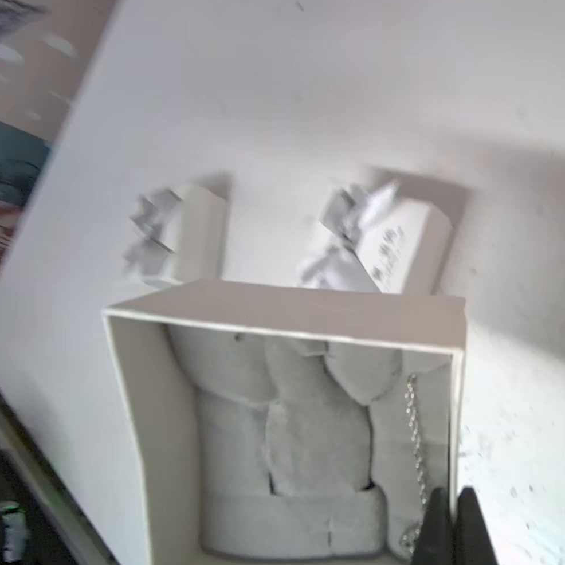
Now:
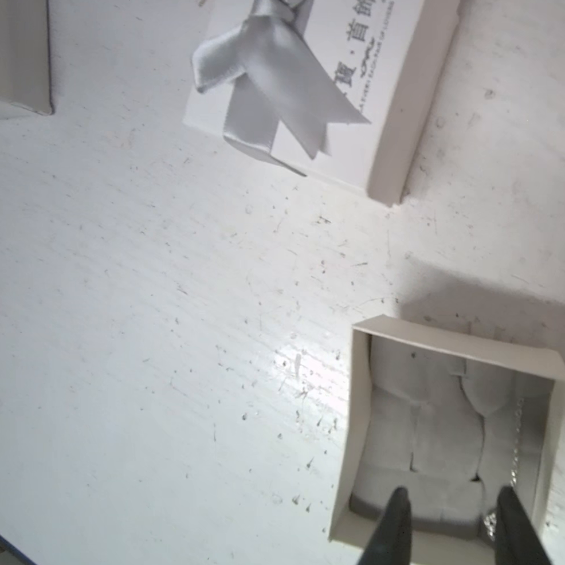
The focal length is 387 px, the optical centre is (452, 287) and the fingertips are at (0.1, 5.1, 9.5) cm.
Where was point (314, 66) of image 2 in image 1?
[362, 271]
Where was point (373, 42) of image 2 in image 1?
[393, 256]
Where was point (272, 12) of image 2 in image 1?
[340, 244]
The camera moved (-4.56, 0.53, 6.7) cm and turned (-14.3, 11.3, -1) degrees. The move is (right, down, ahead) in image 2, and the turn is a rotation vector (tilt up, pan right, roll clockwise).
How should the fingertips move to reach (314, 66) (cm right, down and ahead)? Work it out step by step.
Match in image 1: (362, 271)
Lens distortion: small, but non-square pixels can throw off triangulation
Estimated depth ≈ 12.4 cm
Right of the camera ≈ -4.4 cm
Down from the camera ≈ -6.6 cm
Offset = (right, down, depth) - fingertips = (-4.4, -6.6, 12.4) - (0.1, 5.1, 9.5) = (-4.5, -11.7, 2.9) cm
Between the fingers? no
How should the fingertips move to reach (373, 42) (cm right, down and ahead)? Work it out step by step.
Match in image 1: (393, 256)
Lens distortion: small, but non-square pixels can throw off triangulation
Estimated depth ≈ 12.1 cm
Right of the camera ≈ -2.5 cm
Down from the camera ≈ -7.2 cm
Offset = (right, down, depth) - fingertips = (-2.5, -7.2, 12.1) - (0.1, 5.1, 9.5) = (-2.6, -12.3, 2.6) cm
Between the fingers? no
